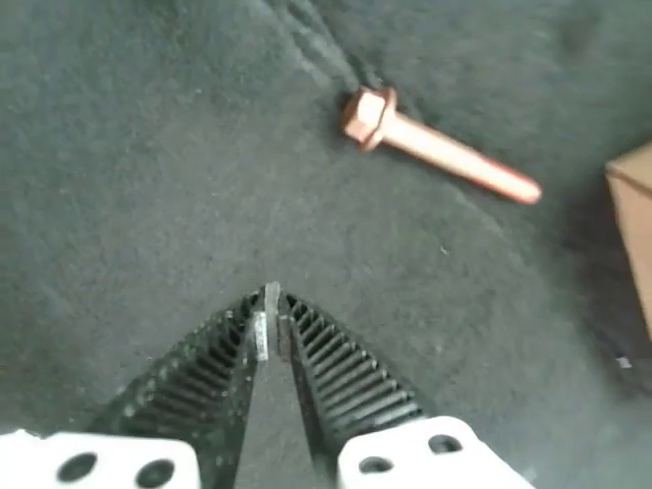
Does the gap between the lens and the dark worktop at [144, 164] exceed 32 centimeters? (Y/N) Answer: N
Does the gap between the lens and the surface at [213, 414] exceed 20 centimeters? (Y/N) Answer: N
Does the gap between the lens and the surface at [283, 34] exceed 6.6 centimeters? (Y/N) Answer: Y
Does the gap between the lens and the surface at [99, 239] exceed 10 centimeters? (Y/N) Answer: Y
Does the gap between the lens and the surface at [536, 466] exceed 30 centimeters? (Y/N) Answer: N
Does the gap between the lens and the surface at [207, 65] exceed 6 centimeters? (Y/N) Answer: Y
